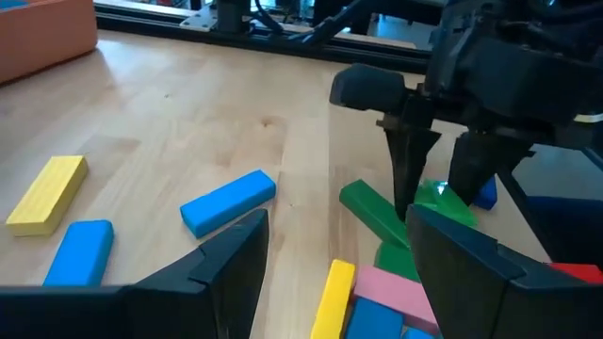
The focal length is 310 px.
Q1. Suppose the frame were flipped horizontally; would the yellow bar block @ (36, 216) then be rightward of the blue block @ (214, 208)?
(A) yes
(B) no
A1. (A)

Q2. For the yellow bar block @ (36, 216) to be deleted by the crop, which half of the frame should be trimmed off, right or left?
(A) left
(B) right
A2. (A)

